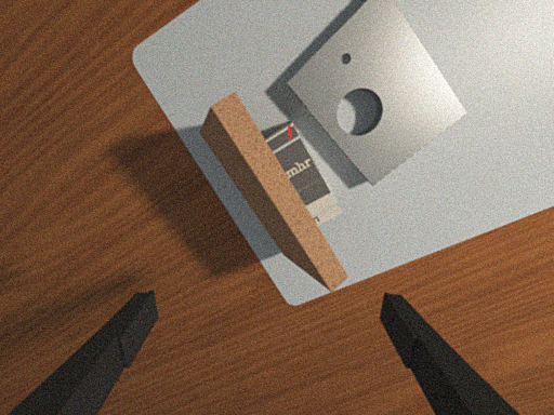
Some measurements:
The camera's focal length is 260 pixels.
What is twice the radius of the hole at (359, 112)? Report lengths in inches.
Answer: 1.5 inches
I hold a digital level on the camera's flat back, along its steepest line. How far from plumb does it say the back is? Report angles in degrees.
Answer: 68°
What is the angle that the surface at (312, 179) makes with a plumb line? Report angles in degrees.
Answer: 90°
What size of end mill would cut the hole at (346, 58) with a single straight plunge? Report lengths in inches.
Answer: 0.3 inches
